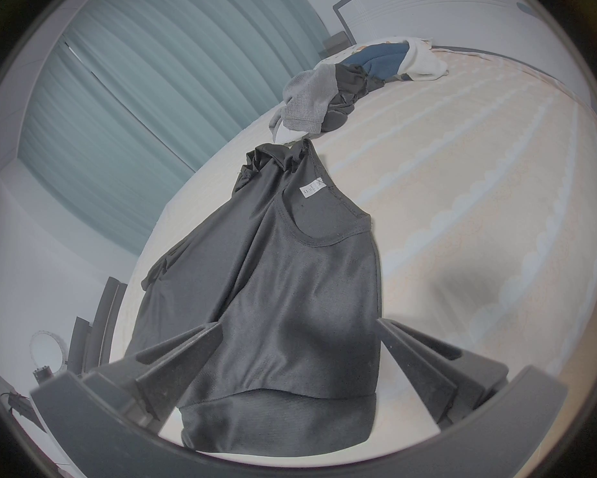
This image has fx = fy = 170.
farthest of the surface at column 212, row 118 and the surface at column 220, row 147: The surface at column 220, row 147.
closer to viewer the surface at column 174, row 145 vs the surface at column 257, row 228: The surface at column 257, row 228.
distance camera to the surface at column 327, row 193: 0.20 m.
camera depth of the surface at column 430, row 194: 0.13 m.
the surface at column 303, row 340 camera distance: 0.12 m.
